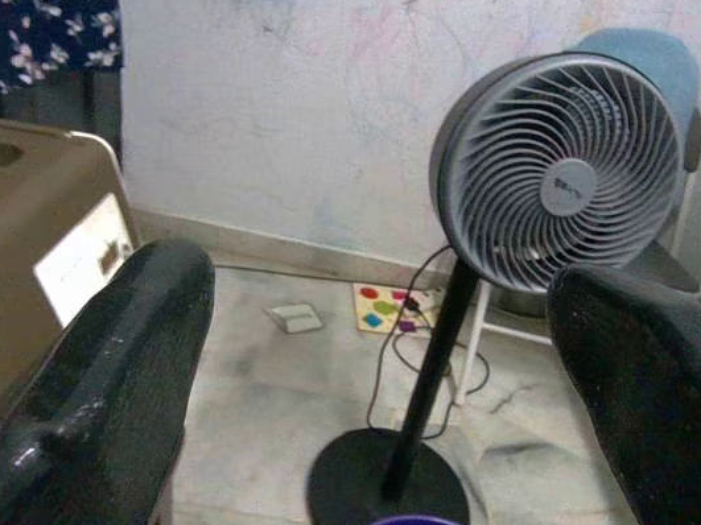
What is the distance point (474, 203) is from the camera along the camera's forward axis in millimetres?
547

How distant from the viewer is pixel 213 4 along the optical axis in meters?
1.18

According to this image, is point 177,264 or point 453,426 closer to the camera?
point 177,264

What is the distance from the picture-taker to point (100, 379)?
6.0 centimetres

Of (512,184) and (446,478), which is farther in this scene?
(446,478)

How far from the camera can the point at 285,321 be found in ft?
4.16

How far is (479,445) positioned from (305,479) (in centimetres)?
36.3

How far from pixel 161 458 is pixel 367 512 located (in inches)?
35.57

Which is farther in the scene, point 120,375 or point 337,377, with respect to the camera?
point 337,377

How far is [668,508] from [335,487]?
0.92 m

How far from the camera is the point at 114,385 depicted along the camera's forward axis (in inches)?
2.37

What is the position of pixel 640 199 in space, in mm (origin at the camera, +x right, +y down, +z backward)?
(305, -66, -559)

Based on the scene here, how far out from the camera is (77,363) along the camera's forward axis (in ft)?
0.20

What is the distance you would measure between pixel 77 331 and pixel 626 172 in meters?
0.59

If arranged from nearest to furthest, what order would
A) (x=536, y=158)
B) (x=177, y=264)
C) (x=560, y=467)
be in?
(x=177, y=264), (x=536, y=158), (x=560, y=467)

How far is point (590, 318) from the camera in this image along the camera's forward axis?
0.09 metres

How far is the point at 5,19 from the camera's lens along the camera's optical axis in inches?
30.11

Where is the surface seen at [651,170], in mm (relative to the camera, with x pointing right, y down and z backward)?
(312, -95, -551)

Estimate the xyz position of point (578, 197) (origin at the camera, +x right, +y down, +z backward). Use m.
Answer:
(0.233, -0.067, -0.544)

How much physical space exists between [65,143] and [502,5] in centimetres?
109.5

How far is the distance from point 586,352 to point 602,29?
1315mm

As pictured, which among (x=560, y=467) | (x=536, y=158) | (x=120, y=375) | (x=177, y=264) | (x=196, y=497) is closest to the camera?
(x=120, y=375)

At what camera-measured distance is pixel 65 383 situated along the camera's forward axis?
0.191 ft
